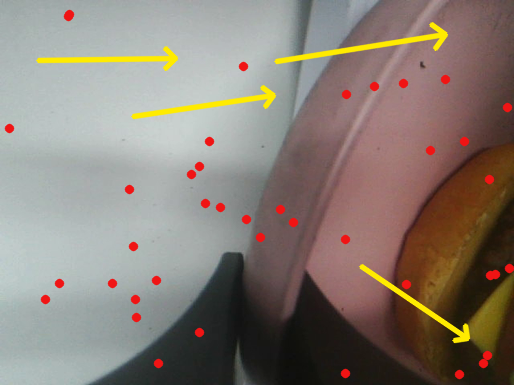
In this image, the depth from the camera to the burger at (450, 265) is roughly 13.0cm.
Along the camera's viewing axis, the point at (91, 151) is 17.0cm out.
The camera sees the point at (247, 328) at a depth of 8.9cm.
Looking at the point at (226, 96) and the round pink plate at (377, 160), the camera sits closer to the round pink plate at (377, 160).
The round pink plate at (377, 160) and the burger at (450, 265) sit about 4.2cm from each other.
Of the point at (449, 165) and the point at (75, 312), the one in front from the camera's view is the point at (449, 165).
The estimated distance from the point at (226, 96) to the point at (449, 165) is 10.1cm.
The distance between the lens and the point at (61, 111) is 16.3cm.
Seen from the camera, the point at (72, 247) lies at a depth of 17.3cm.
